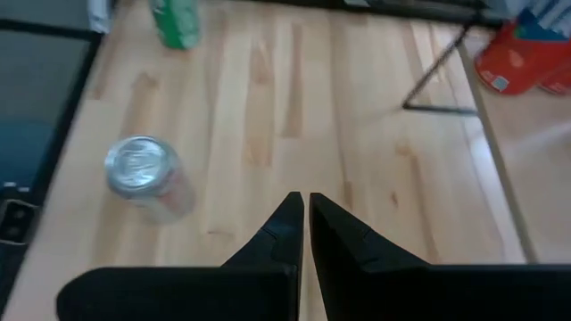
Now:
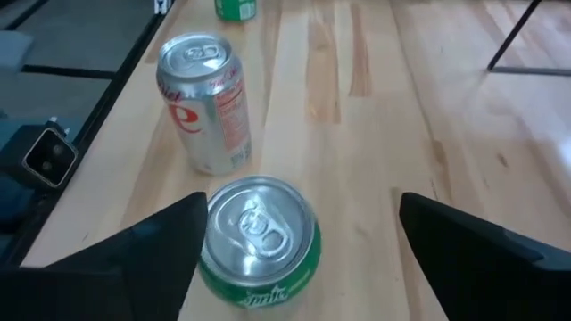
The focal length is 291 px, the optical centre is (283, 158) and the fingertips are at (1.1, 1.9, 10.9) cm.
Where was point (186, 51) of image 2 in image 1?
[129, 157]
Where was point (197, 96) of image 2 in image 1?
[142, 197]
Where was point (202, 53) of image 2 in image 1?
[143, 159]
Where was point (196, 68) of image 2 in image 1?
[139, 177]
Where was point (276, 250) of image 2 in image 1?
out of view
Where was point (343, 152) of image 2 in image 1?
[271, 197]
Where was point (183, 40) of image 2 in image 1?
[124, 143]
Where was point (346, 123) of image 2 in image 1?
[277, 166]
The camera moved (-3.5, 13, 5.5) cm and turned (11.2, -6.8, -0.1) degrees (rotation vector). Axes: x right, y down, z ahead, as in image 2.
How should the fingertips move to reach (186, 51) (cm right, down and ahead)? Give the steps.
Same point in image 1: (129, 157)
Lens distortion: small
Corrected for the turn = (129, 157) rotated by (-11.2, 6.8, 0.1) degrees = (169, 213)
Disparity in y = 213 - 51 = 162 px
Pixels from centre = 213 - 158 = 55 px
Depth = (focal length × move down - pixels from centre × move ahead) / disparity = (291 × 13 - 55 × 5.5) / 162 = (3783 - 302.5) / 162 = 3480.5 / 162 = 21.5 cm
Right of the camera = (x - centre x) × depth / focal length = (186 - 283) × 21.5 / 291 = -7.2 cm
Down from the camera = (y - centre y) × depth / focal length = (51 - 158) × 21.5 / 291 = -7.9 cm
Offset = (right, down, depth) - fingertips = (-7.2, -7.9, 21.5) - (1.1, 1.9, 10.9) = (-8.3, -9.8, 10.6) cm
Between the fingers? no
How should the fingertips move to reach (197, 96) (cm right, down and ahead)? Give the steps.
Same point in image 1: (142, 197)
Lens distortion: small
Corrected for the turn = (142, 197) rotated by (-11.2, 6.8, 0.1) degrees = (177, 254)
Disparity in y = 254 - 96 = 158 px
Pixels from centre = 254 - 158 = 96 px
Depth = (focal length × move down - pixels from centre × move ahead) / disparity = (291 × 13 - 96 × 5.5) / 158 = (3783 - 528) / 158 = 3255 / 158 = 20.6 cm
Right of the camera = (x - centre x) × depth / focal length = (197 - 283) × 20.6 / 291 = -6.1 cm
Down from the camera = (y - centre y) × depth / focal length = (96 - 158) × 20.6 / 291 = -4.4 cm
Offset = (right, down, depth) - fingertips = (-6.1, -4.4, 20.6) - (1.1, 1.9, 10.9) = (-7.2, -6.3, 9.7) cm
Between the fingers? no
